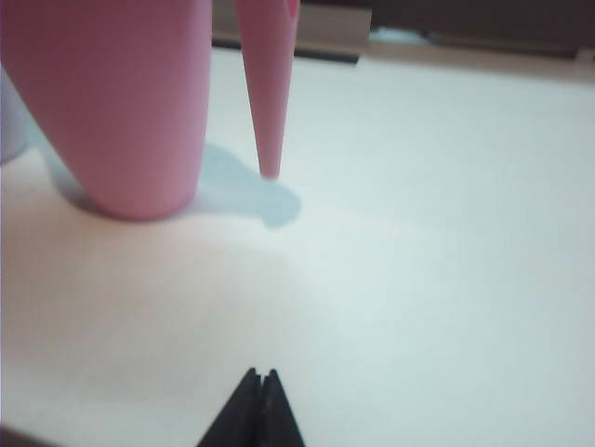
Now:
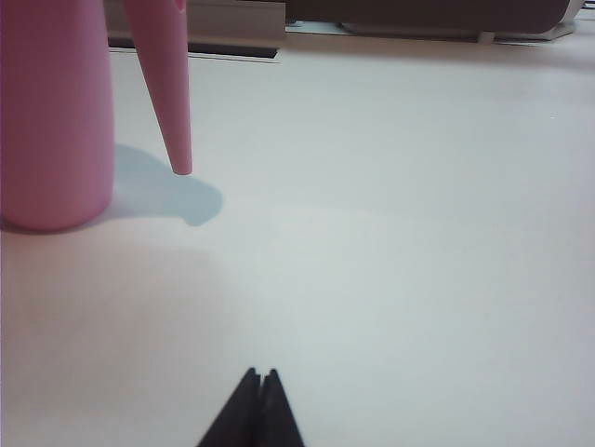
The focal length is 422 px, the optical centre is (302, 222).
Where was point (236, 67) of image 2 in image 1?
[318, 72]
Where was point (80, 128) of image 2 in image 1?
[176, 125]
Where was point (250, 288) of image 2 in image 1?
[323, 301]
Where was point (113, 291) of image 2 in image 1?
[190, 287]
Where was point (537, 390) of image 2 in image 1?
out of view
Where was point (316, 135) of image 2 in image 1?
[397, 148]
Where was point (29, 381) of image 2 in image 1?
[105, 368]
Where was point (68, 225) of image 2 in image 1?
[151, 216]
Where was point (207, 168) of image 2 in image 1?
[285, 172]
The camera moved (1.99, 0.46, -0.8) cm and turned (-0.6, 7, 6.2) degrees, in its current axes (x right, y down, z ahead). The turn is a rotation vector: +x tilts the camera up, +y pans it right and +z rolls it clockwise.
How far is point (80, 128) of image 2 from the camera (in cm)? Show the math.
Same point in image 1: (176, 125)
Lens distortion: small
Corrected for the turn = (176, 125) rotated by (0.6, -7, -6.2) degrees = (106, 133)
Disparity in x = 106 − 80 = 26 px
Pixels from centre = 106 − 302 = -196 px
Depth = (focal length × move right − pixels from centre × move ahead) / disparity = (422 × 1.99 − (-196) × (-0.8)) / 26 = (839.78 − 156.8) / 26 = 682.98 / 26 = 26.3 cm
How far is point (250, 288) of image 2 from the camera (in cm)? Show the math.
Same point in image 1: (323, 301)
Lens distortion: small
Corrected for the turn = (323, 301) rotated by (0.6, -7, -6.2) degrees = (280, 297)
Disparity in x = 280 − 250 = 30 px
Pixels from centre = 280 − 302 = -22 px
Depth = (focal length × move right − pixels from centre × move ahead) / disparity = (422 × 1.99 − (-22) × (-0.8)) / 30 = (839.78 − 17.6) / 30 = 822.18 / 30 = 27.4 cm
